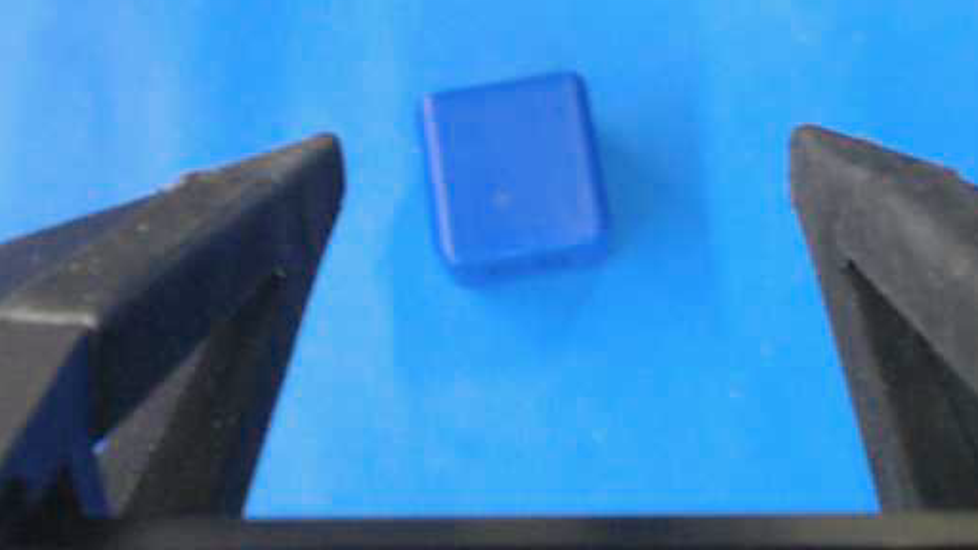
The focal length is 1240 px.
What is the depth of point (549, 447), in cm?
29.9
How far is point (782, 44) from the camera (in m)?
0.33
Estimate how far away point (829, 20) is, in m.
0.33
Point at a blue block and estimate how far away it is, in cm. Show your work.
Position in the image: (520, 201)
Edges: (498, 85), (529, 266)
Apparent size = √((529 − 498)² + (266 − 85)²) = 184 px
Real size ≈ 4.2 cm
Distance = focal length × real size ÷ apparent size = 1240 × 4.2 ÷ 184 = 28.3 cm
